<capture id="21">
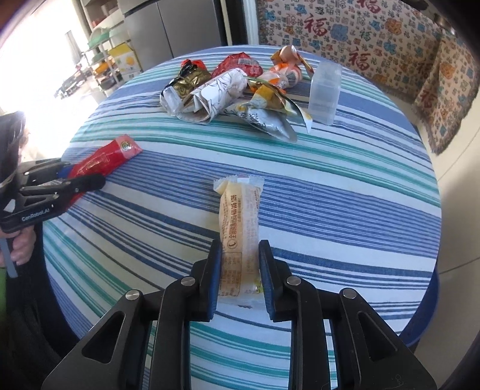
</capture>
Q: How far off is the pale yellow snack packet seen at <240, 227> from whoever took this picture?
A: It's about 4.9 in away.
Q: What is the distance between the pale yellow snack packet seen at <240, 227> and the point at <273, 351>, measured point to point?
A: They're about 3.7 in apart.
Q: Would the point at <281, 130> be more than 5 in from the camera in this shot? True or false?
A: true
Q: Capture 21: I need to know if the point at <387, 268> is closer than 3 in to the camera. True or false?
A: false
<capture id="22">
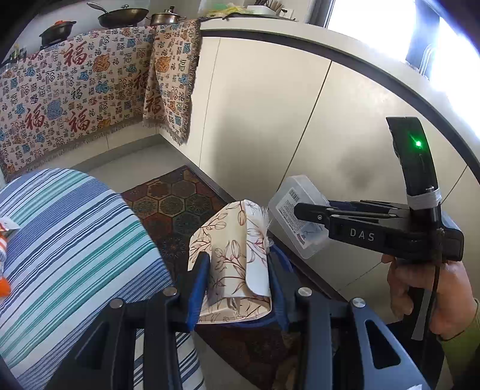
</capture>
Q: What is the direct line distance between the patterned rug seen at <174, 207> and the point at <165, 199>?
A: ~2.5 in
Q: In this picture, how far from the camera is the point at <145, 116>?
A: The point at <145, 116> sits about 30.0 in away.
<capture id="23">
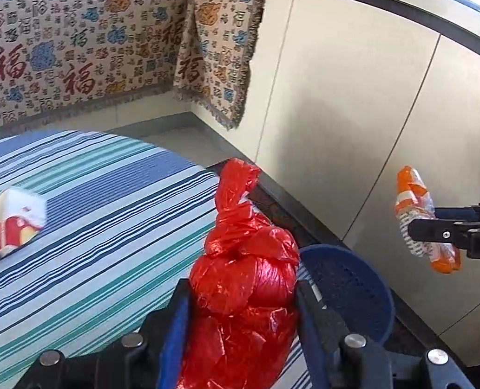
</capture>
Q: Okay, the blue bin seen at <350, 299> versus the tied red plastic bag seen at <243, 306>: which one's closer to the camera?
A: The tied red plastic bag is nearer the lens.
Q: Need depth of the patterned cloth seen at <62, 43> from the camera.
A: About 26.1 in from the camera.
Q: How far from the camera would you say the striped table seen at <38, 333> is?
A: About 6.2 in.
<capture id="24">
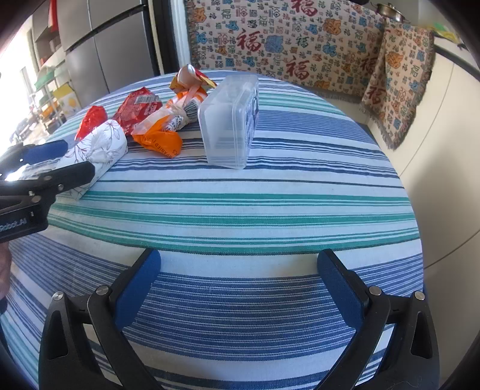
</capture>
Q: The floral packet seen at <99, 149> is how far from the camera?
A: 5.4 in from the camera.
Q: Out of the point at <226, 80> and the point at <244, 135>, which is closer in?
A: The point at <244, 135>.
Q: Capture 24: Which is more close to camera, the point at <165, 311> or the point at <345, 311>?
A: The nearer one is the point at <345, 311>.
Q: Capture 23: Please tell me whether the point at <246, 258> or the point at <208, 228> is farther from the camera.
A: Probably the point at <208, 228>.
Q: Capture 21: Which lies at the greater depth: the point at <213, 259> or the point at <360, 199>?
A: Looks like the point at <360, 199>.
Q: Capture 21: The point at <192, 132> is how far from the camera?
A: 7.8 in, roughly.
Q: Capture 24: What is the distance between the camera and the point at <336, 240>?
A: Its depth is about 4.3 in.
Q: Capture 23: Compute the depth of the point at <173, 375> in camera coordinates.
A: The camera is 2.9 in from the point at <173, 375>.
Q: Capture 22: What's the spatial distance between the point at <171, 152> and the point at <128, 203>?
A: Estimated: 17.9 in.
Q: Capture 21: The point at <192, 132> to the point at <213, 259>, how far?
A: About 6.1 in apart.
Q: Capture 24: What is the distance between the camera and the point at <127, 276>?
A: Approximately 2.8 in.
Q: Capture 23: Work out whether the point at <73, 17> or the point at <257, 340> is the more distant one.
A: The point at <73, 17> lies farther out.
